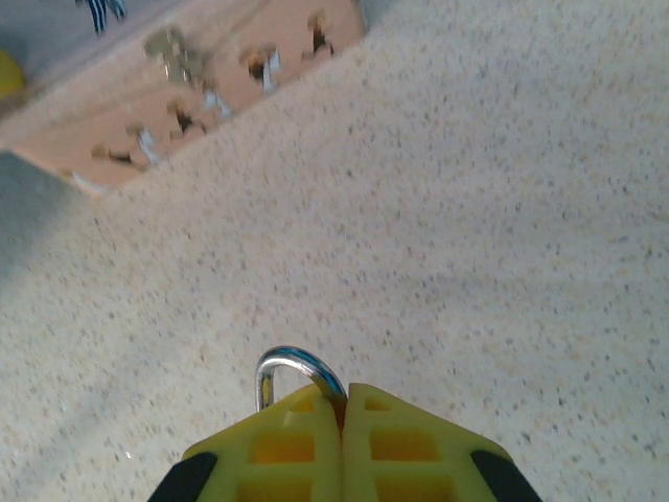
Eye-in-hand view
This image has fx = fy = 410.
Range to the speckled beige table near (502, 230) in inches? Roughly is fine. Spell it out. nine inches
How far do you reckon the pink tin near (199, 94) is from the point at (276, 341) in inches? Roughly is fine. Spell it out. seven inches
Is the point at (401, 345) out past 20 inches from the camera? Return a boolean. false
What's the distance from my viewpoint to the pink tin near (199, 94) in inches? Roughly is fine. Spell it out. ten inches
